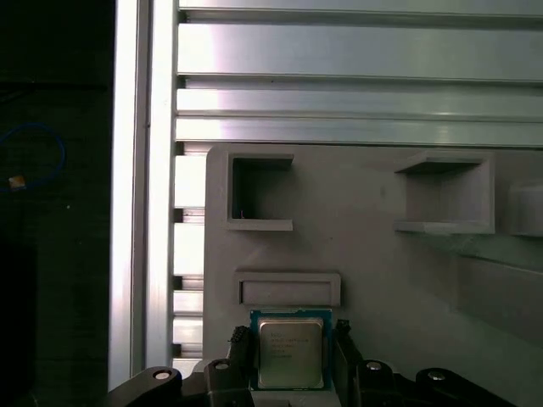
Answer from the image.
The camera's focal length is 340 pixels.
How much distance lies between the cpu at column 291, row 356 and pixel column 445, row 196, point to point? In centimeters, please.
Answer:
12.0 centimeters
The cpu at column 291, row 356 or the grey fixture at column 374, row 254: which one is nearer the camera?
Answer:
the cpu
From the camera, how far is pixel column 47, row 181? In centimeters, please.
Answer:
105.5 centimeters
